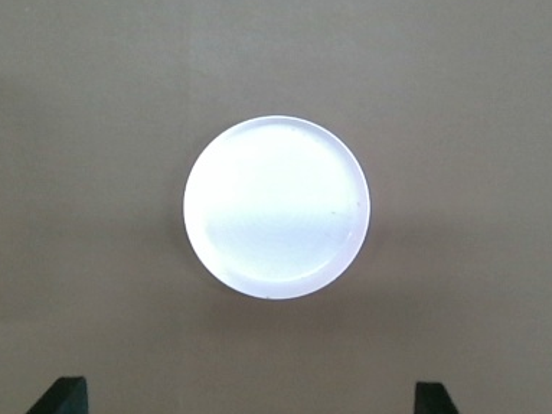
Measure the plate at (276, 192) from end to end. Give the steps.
True size ~ 18.4 cm
Opposite edges: (211, 142), (341, 272)
Size in the image = sqrt((341 - 211)**2 + (272 - 142)**2) = 184 px
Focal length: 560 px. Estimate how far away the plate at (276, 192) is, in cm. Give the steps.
Depth = focal length * true size / size in the image = 560 * 18.4 / 184 = 56.0 cm
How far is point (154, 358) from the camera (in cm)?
59.2
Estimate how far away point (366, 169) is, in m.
0.57
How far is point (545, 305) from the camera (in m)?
0.60
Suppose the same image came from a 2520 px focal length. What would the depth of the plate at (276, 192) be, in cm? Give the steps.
Depth = focal length * true size / size in the image = 2520 * 18.4 / 184 = 252.0 cm
